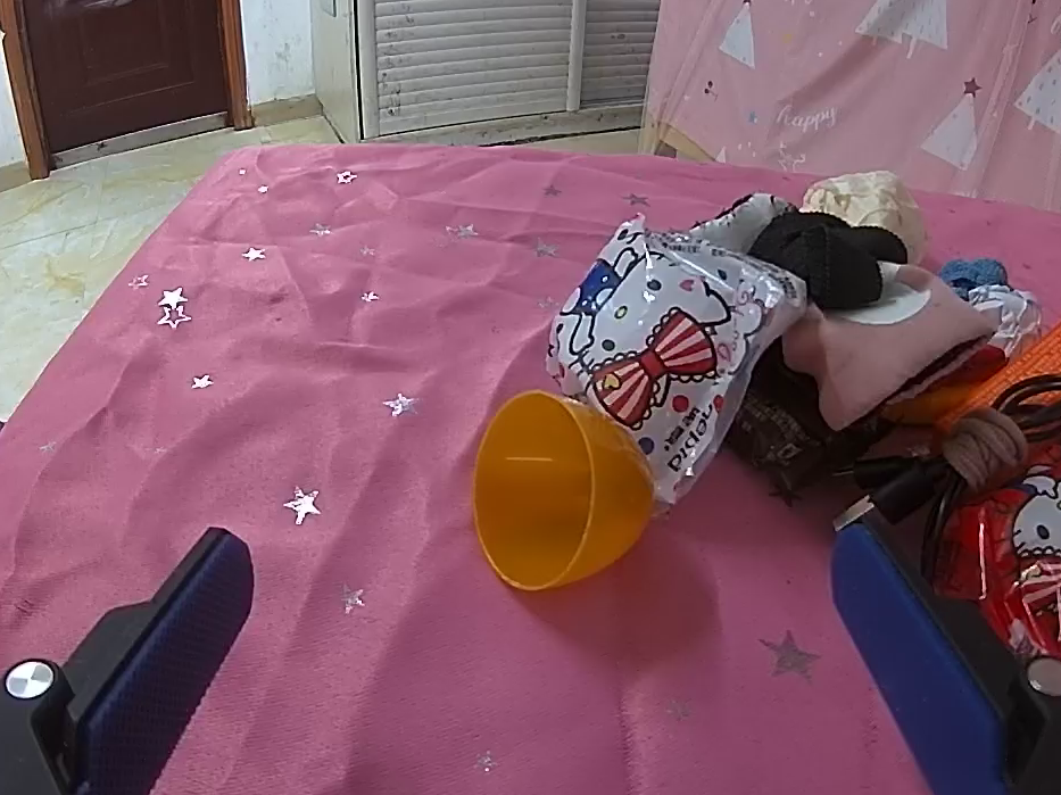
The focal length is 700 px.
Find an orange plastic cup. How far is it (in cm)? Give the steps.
Position in the image: (556, 523)
Opposite edges: (520, 394), (590, 577)
Size in pixels = √((590 - 520)² + (577 - 394)²) = 196 px
True size ≈ 4.2 cm
Depth = focal length · true size / size in pixels = 700 · 4.2 / 196 = 15.0 cm
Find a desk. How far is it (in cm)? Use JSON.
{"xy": [329, 700], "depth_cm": 12.2}
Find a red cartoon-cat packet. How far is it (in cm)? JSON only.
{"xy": [1051, 552], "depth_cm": 11.9}
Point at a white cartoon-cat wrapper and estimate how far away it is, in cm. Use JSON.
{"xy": [653, 358], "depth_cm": 16.4}
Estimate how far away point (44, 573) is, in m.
0.134
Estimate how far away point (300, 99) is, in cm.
248.9
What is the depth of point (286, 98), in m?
2.477
